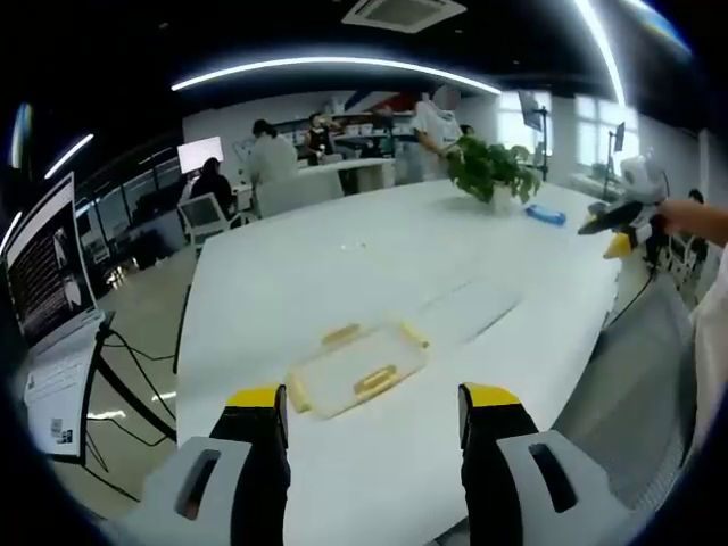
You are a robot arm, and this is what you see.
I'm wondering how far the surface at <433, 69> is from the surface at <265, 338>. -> 526.4 cm
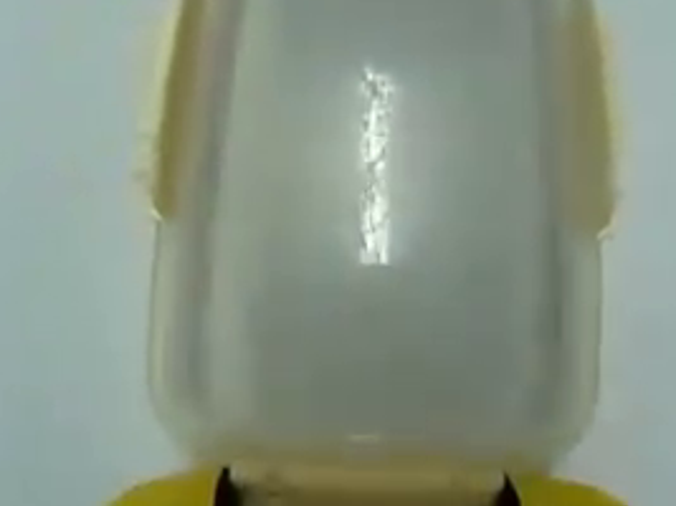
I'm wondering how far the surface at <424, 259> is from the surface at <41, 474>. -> 13.4 cm
